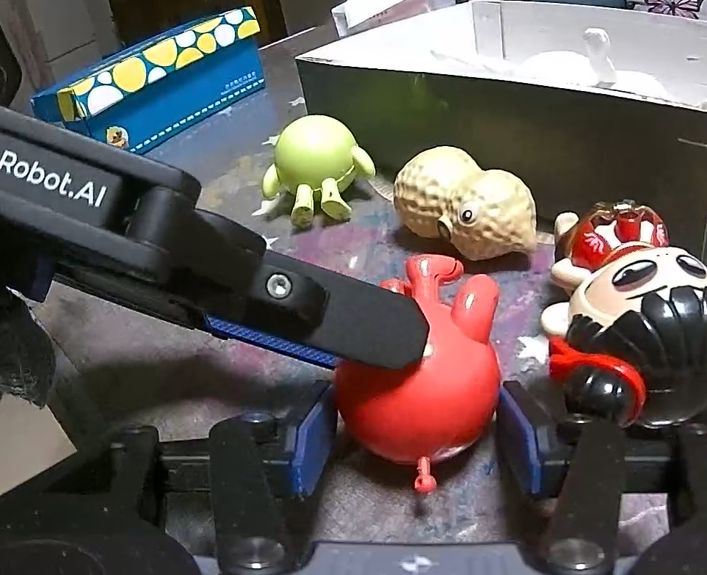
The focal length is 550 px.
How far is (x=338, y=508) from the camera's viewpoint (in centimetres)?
15.9

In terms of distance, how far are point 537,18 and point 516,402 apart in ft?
1.217

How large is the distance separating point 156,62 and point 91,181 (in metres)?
0.450

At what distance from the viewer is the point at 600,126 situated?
0.649 feet

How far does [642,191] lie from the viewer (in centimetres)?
19.8

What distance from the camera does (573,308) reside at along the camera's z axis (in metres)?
0.134

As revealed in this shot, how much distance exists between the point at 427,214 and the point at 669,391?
14.3 centimetres

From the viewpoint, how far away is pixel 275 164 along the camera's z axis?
30.2 centimetres

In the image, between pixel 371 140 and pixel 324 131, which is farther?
pixel 371 140

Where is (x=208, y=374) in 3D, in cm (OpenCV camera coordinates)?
(-6.1, 3.7, 22.2)

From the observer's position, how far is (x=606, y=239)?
16.2 centimetres

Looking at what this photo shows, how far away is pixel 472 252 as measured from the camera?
228mm

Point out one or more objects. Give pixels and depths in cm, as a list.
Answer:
- green toy [313,158]: 29.0 cm
- grey box [526,121]: 22.5 cm
- black-haired doll [658,319]: 11.6 cm
- red toy [416,393]: 13.6 cm
- peanut toy [468,209]: 21.9 cm

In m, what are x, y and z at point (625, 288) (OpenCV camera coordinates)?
(0.067, 0.001, 0.123)

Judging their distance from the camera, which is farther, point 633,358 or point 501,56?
point 501,56

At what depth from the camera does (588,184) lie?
8.59 inches

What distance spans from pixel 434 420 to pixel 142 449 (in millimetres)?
76

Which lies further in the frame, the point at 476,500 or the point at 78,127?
the point at 78,127
